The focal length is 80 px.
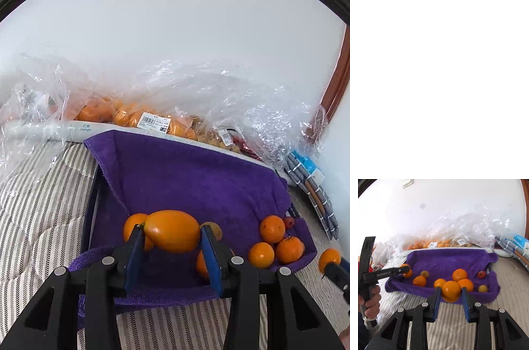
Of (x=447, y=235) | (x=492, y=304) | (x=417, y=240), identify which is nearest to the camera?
(x=492, y=304)

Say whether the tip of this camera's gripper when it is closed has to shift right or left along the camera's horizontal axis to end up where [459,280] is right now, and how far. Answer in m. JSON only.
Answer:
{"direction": "right", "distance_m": 0.027}

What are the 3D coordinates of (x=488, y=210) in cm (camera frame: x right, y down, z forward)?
(18.7, -24.0, 25.2)

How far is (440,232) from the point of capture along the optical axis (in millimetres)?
447

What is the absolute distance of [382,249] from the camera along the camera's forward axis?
50.3 centimetres

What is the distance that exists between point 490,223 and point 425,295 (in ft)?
1.134

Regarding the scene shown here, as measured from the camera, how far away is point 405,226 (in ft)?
1.634

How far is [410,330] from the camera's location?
114 millimetres

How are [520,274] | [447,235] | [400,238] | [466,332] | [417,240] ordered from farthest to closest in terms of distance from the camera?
1. [417,240]
2. [447,235]
3. [400,238]
4. [520,274]
5. [466,332]

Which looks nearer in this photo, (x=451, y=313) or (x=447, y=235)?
(x=451, y=313)

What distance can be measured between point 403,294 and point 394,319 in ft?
0.672

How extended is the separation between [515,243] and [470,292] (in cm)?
40.8

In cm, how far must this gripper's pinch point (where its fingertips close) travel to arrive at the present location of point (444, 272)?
14.6

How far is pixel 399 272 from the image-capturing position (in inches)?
7.45

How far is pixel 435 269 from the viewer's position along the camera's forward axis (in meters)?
0.292

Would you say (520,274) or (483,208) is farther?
(483,208)

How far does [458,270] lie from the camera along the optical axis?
218 mm

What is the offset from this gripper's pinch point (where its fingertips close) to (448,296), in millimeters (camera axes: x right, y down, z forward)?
(-7, 0, -22)

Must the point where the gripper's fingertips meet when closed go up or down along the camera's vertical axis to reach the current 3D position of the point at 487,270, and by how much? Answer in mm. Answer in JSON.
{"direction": "up", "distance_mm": 27}

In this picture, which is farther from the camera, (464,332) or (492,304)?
(492,304)

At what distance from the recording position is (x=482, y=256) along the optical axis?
280 millimetres

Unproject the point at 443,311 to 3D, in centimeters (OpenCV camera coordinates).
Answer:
(-0.1, 11.0, 16.8)

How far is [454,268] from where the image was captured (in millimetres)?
275

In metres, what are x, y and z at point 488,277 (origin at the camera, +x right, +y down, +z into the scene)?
(0.124, 0.034, 0.195)

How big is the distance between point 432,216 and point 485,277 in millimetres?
442

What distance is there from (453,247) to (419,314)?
0.317 m

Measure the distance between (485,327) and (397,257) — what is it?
472 mm
